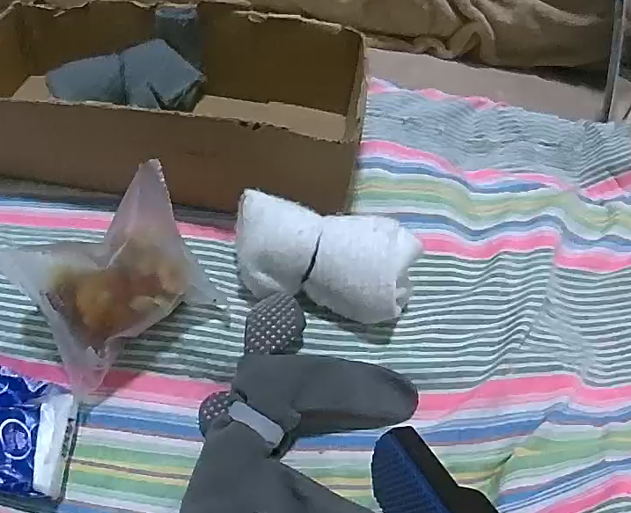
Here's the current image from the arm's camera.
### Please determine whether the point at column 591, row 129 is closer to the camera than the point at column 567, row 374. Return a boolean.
false

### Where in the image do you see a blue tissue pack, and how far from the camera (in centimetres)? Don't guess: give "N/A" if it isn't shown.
column 3, row 427, 20 cm

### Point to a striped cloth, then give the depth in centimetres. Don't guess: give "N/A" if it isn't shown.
column 525, row 318, 27 cm

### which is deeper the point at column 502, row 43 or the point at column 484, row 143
the point at column 502, row 43

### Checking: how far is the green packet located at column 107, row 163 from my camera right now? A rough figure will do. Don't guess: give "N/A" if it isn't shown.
N/A

